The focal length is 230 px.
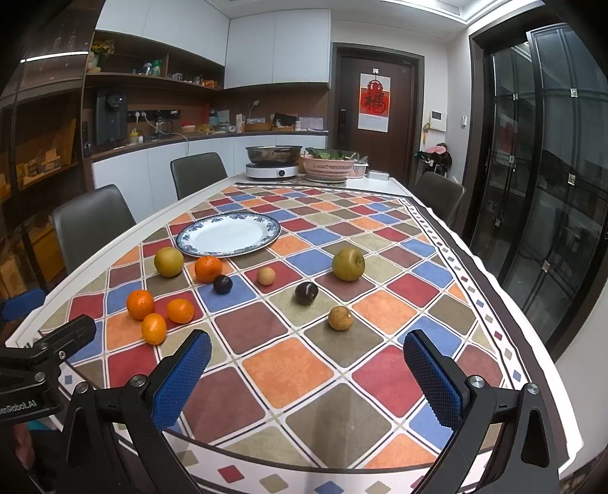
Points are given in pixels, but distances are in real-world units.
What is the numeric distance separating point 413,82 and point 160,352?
2.911 metres

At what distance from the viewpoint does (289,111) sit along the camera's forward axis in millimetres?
2029

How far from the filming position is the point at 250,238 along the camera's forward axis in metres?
0.457

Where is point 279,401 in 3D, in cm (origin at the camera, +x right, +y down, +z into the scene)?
(-2.5, 12.4, 18.0)

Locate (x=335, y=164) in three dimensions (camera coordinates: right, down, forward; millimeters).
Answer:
(111, -389, 881)

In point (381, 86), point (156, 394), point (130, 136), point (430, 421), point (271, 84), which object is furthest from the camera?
point (381, 86)

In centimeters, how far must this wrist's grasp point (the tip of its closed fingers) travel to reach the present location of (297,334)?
13.2

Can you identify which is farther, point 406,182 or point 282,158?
point 406,182

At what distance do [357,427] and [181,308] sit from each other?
22.5 centimetres

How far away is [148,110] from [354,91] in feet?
6.611

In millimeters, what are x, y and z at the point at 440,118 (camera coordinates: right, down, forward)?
(1390, -1492, 1818)

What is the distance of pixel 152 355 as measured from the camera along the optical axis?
203 mm

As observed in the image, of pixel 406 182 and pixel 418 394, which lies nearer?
pixel 418 394

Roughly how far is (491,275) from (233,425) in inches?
19.66

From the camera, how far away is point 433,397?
0.234ft

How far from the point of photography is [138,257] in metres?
0.383

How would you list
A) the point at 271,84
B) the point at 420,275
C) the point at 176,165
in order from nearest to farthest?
the point at 420,275, the point at 176,165, the point at 271,84

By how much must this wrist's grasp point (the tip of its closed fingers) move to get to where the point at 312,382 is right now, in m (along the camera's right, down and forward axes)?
(0.003, 0.076, 0.070)

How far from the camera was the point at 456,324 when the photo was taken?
26.3 cm

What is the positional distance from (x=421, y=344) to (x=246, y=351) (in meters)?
0.187

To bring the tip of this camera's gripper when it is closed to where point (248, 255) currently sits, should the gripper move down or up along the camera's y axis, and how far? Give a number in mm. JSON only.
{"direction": "up", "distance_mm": 47}

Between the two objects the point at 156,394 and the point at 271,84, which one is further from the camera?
the point at 271,84

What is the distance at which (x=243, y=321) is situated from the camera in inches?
10.41

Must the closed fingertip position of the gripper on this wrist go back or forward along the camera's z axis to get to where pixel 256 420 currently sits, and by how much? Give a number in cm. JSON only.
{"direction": "forward", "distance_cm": 3.2}

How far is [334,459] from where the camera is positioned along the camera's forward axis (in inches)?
5.24

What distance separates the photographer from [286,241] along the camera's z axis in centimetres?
45.5

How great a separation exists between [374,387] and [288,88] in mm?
2488
